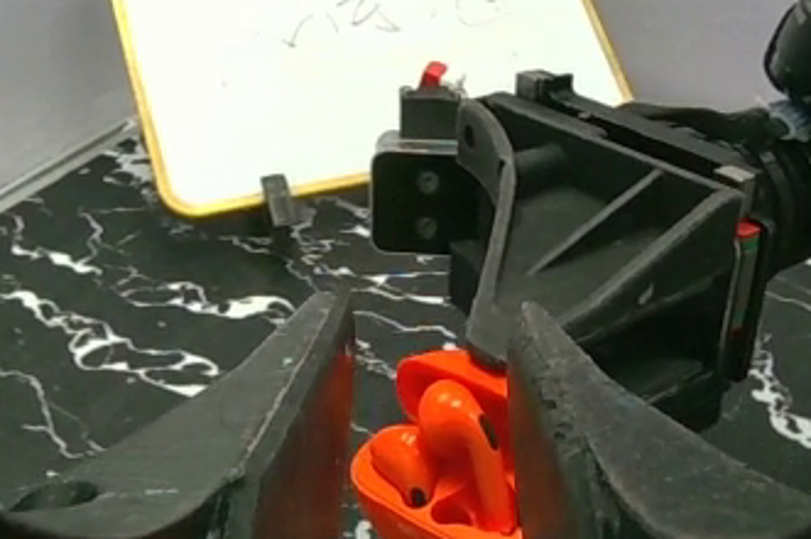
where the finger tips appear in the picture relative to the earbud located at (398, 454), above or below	above
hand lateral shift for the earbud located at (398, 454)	left by 0.7 cm
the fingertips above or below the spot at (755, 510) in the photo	above
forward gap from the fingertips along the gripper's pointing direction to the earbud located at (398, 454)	0.8 cm
